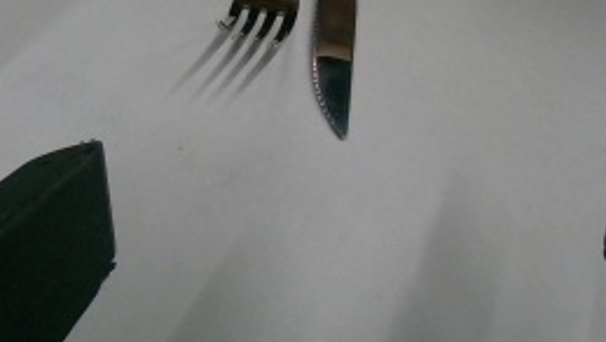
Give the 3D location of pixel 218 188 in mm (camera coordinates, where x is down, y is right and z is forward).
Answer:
(5, -23, 140)

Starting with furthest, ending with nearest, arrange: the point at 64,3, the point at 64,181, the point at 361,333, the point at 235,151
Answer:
1. the point at 64,3
2. the point at 235,151
3. the point at 361,333
4. the point at 64,181

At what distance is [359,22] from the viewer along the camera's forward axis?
0.602 ft

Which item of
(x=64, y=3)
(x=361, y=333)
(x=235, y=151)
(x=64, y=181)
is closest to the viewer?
(x=64, y=181)

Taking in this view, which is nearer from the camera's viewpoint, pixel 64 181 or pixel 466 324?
pixel 64 181

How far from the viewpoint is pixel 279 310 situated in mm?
124

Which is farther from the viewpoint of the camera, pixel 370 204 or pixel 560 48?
pixel 560 48

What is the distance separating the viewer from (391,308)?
0.416 feet

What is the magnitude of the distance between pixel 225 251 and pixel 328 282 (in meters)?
0.03

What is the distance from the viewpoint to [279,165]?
146 mm

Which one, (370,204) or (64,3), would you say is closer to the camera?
(370,204)

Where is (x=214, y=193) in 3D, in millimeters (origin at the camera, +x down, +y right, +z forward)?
(6, -24, 139)

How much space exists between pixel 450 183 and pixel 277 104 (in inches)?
2.27

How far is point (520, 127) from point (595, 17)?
0.08 meters

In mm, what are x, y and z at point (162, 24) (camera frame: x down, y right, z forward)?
(-51, -49, 172)

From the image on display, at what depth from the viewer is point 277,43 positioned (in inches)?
6.80

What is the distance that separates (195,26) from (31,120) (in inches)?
2.40

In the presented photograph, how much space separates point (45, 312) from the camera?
0.07 meters

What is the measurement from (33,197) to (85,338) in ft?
0.19

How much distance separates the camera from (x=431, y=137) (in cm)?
15.7

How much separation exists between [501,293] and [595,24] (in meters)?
0.13

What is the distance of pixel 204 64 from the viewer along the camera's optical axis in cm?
16.4

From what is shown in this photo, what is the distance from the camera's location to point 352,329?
123 millimetres
